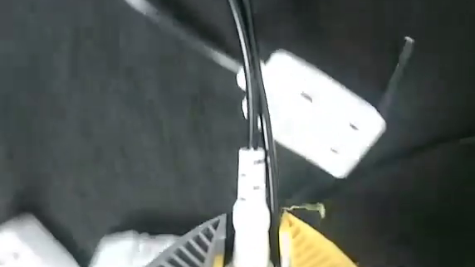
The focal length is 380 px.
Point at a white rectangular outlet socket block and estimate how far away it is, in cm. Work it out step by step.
Pixel: (320, 125)
Endpoints: (288, 149), (334, 80)
Span in the image = √((334 - 288)² + (149 - 80)²) = 83 px
Real span ≈ 3.3 cm
Distance from the camera = focal length × real span / span in the image = 380 × 3.3 / 83 = 15.1 cm
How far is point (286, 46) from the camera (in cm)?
15.3
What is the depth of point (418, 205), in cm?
18.8
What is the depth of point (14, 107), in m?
0.166
